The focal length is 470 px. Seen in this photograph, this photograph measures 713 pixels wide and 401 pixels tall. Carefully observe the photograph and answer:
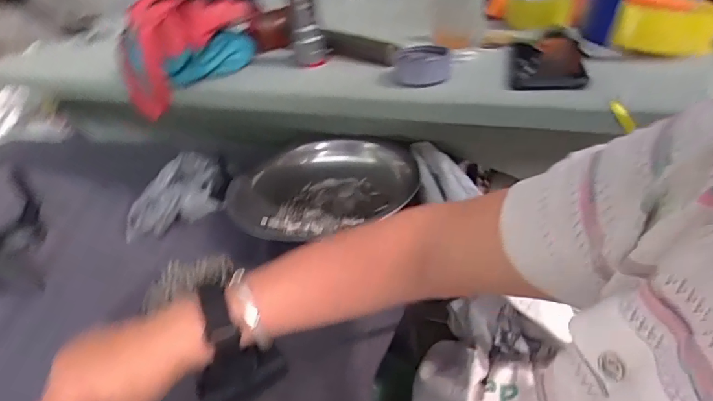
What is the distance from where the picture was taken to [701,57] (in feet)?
1.62

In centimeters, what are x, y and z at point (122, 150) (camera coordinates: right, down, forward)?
(-43.1, -9.3, 86.4)

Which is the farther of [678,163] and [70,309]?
[70,309]

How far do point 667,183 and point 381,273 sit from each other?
0.21 metres

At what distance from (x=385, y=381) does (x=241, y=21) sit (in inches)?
24.63

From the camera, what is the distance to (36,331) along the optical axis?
0.56 metres

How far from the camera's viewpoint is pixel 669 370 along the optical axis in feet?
0.64

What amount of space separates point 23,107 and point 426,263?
1.07m

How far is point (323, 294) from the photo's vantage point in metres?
0.37

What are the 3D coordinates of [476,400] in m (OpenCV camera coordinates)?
(0.157, 0.261, 0.613)

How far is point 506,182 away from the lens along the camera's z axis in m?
0.74

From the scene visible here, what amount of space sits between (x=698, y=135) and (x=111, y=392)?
1.282 feet

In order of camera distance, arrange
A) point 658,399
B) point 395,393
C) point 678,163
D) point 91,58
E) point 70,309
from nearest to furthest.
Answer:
point 658,399, point 678,163, point 70,309, point 395,393, point 91,58

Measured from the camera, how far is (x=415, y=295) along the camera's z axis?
0.39 meters

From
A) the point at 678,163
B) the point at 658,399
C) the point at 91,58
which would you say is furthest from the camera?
the point at 91,58

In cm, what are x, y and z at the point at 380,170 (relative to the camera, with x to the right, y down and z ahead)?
(3.5, -4.4, 70.2)

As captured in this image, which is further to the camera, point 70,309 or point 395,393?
point 395,393

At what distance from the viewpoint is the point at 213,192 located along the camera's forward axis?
68.4cm

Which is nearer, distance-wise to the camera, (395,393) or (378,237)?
(378,237)

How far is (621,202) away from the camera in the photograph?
0.24m

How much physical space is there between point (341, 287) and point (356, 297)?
16mm

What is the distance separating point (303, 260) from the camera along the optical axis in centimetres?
37.6

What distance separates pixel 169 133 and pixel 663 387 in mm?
835
